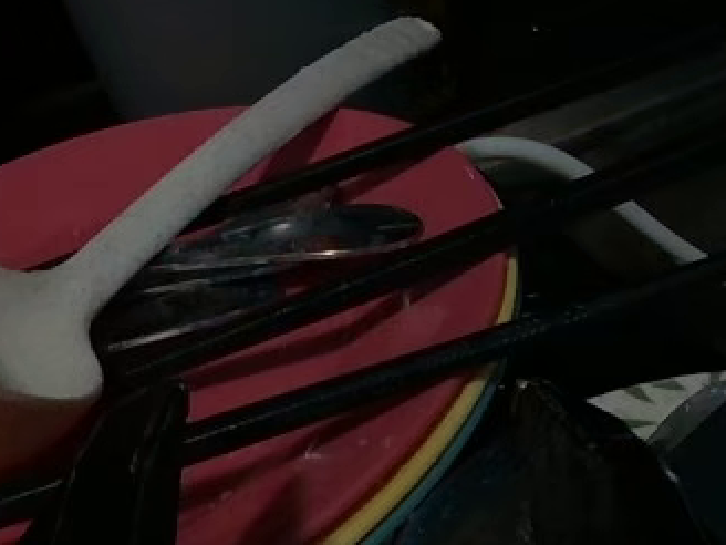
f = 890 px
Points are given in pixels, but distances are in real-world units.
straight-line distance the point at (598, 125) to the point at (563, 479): 0.403 m
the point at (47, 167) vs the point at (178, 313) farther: the point at (47, 167)
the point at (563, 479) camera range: 0.096 m
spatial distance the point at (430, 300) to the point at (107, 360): 0.072 m
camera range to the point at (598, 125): 0.474 m
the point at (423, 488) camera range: 0.148 m
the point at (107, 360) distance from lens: 0.191 m
